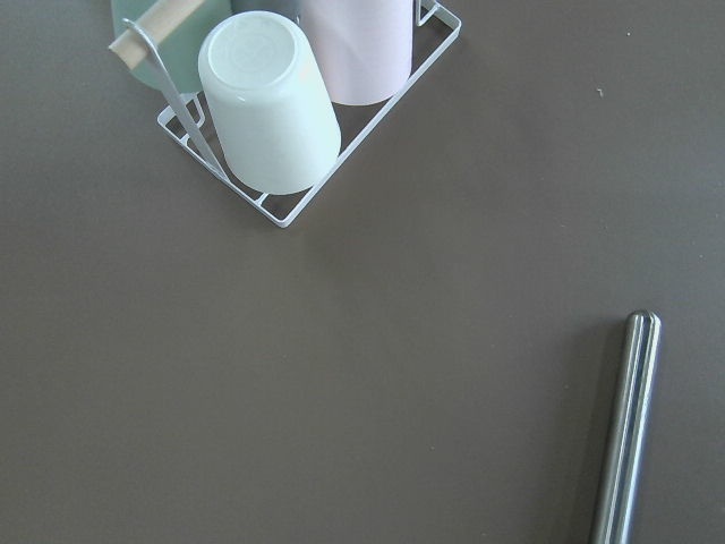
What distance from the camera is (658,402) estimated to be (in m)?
0.396

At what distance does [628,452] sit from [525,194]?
0.207 meters

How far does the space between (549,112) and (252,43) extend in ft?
0.906

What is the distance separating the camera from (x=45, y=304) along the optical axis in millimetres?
400

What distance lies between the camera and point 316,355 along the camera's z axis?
0.397 metres

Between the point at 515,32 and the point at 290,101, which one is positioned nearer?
the point at 290,101

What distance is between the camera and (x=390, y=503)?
0.377 metres

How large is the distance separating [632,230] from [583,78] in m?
0.137

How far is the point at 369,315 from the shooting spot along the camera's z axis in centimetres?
40.4

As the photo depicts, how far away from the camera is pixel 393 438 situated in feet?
1.267

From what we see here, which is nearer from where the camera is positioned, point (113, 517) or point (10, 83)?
point (113, 517)

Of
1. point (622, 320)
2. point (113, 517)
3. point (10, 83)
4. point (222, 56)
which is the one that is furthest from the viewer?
point (10, 83)

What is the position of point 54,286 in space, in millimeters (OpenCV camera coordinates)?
(-236, 8, 402)

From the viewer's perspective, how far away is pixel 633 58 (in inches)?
17.84

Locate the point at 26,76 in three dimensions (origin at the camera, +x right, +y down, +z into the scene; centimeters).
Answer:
(-28.0, -16.5, 43.6)

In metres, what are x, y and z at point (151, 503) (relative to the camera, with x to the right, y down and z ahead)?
(-0.150, 0.162, 0.373)

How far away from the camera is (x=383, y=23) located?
0.973 feet

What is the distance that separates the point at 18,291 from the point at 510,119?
1.353 feet

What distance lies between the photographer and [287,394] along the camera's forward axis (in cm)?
39.0

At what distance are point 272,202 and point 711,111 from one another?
14.87 inches

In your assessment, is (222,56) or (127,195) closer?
(222,56)

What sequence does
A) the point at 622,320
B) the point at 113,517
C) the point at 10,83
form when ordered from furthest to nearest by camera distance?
the point at 10,83, the point at 622,320, the point at 113,517

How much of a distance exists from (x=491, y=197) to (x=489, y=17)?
0.165m
